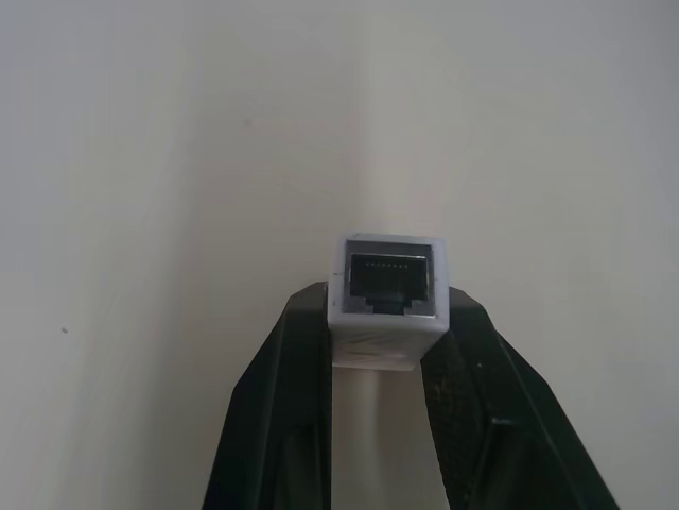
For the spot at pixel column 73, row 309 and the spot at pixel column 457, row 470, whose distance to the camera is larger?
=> the spot at pixel column 73, row 309
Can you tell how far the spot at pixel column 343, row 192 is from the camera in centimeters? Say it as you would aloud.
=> twelve centimetres
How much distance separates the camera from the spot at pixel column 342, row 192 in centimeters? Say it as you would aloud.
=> twelve centimetres
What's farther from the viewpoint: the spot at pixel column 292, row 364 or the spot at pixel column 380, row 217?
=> the spot at pixel column 380, row 217
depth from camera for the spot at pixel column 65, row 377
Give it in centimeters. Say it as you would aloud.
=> nine centimetres
